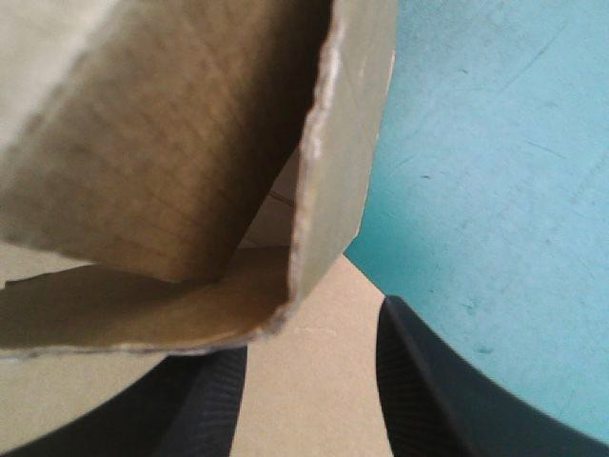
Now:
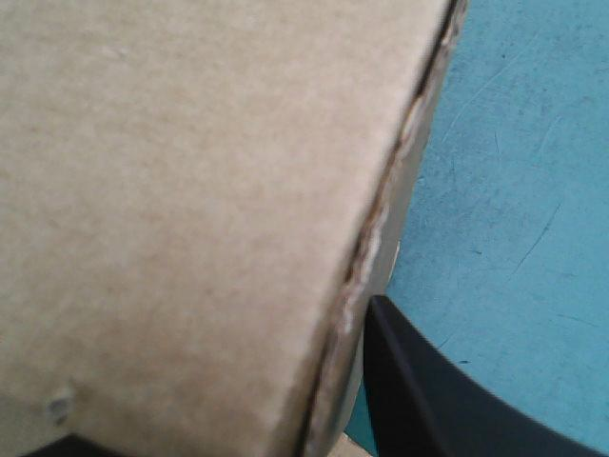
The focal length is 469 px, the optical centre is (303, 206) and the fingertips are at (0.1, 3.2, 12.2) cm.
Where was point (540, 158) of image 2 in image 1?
out of view
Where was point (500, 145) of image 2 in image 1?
out of view
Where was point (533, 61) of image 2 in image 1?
out of view
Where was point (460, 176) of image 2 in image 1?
out of view
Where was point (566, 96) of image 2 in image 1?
out of view
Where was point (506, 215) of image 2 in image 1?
[504, 33]
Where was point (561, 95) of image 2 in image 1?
out of view
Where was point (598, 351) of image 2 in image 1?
[557, 181]
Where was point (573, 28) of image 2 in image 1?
out of view
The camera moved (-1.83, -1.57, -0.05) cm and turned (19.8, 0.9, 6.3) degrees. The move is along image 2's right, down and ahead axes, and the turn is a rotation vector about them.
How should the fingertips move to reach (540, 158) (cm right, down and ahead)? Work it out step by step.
In image 1: out of view, so can't triangulate
Depth by eye ≈ 25.8 cm
Right of the camera = (x - centre x) · depth / focal length = (540 - 303) · 25.8 / 469 = 13.0 cm
Down from the camera = (y - centre y) · depth / focal length = (158 - 206) · 25.8 / 469 = -2.6 cm
From the fingertips = (right, down, depth) - fingertips = (13.0, -2.6, 25.8) - (0.1, 3.2, 12.2) = (12.9, -5.8, 13.6) cm
Between the fingers? no
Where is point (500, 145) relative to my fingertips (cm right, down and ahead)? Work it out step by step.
In image 1: out of view, so can't triangulate
Depth by eye ≈ 26.3 cm
Right of the camera = (x - centre x) · depth / focal length = (500 - 303) · 26.3 / 469 = 11.0 cm
Down from the camera = (y - centre y) · depth / focal length = (145 - 206) · 26.3 / 469 = -3.4 cm
From the fingertips = (right, down, depth) - fingertips = (11.0, -3.4, 26.3) - (0.1, 3.2, 12.2) = (10.9, -6.6, 14.1) cm
Between the fingers? no
